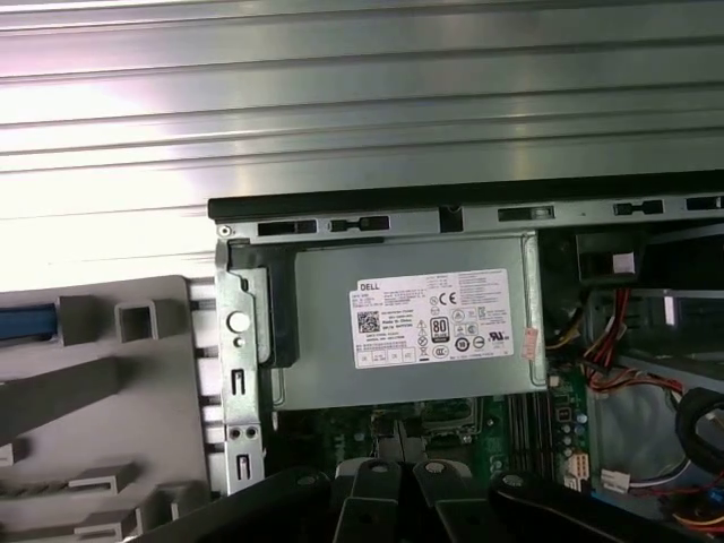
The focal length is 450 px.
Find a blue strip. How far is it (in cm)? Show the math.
Pixel: (25, 321)
Endpoints: (27, 306), (29, 337)
Apparent size = √((29 - 27)² + (337 - 306)²) = 31 px
True size ≈ 2.1 cm
Distance = focal length · true size / apparent size = 450 · 2.1 / 31 = 30.5 cm
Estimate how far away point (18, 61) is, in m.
0.371
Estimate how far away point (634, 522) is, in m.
0.088
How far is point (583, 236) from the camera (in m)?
0.220
